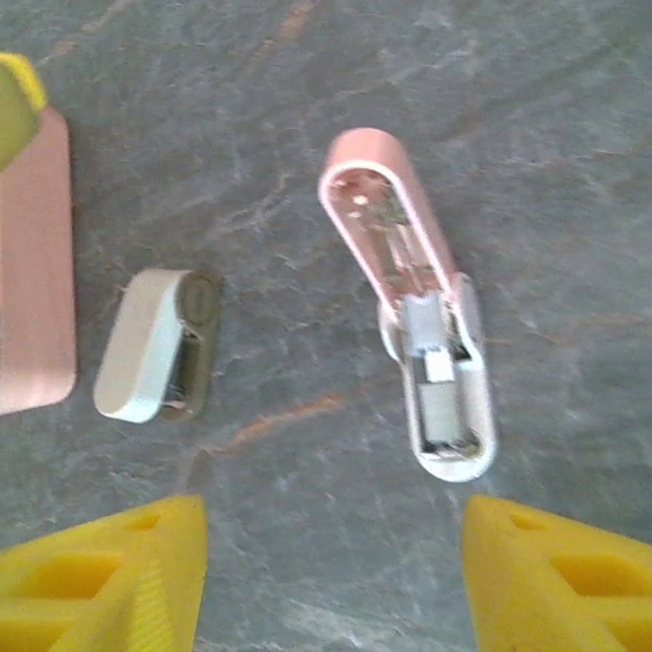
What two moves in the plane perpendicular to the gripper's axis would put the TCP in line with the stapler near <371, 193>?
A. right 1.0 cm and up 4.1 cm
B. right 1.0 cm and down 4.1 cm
A
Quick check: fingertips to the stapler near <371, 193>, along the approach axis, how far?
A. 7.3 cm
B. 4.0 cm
A
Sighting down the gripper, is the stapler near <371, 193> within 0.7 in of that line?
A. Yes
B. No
B
